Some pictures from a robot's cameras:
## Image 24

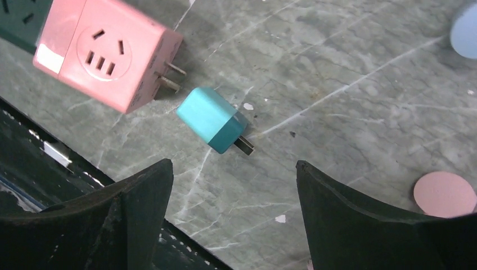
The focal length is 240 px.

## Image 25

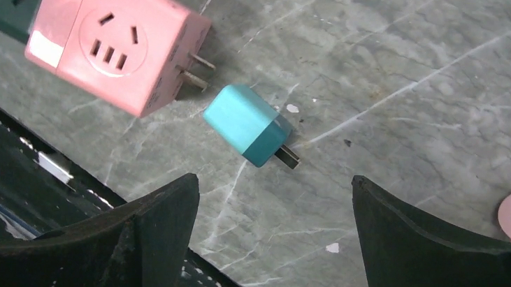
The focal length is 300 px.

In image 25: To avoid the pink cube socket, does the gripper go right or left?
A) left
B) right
B
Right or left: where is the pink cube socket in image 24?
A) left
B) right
A
